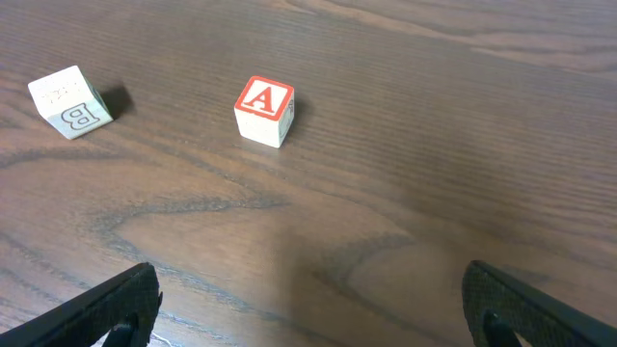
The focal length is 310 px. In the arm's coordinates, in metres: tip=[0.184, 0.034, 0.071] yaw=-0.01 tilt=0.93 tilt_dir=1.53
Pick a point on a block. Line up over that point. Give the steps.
Block: pixel (69, 104)
Going straight down, the gripper lands at: (300, 311)
Offset right in the picture ≈ -0.145 m
Offset up in the picture ≈ 0.114 m
Picture right, in the arm's axes = (cos(yaw), sin(yaw)) = (cos(-0.01), sin(-0.01)) = (1.000, -0.010)
Picture up, in the arm's axes = (-sin(yaw), cos(yaw)) = (0.010, 1.000)
Move = offset right · picture right + offset up · picture up = -0.145 · (1.000, -0.010) + 0.114 · (0.010, 1.000) = (-0.144, 0.115) m
New position = tip + move = (0.184, 0.034) + (-0.144, 0.115) = (0.040, 0.149) m
Distance to move = √((-0.144)² + 0.115²) = 0.184 m
Lined up already (within 0.02 m)? 0.184 ≥ 0.02, so no
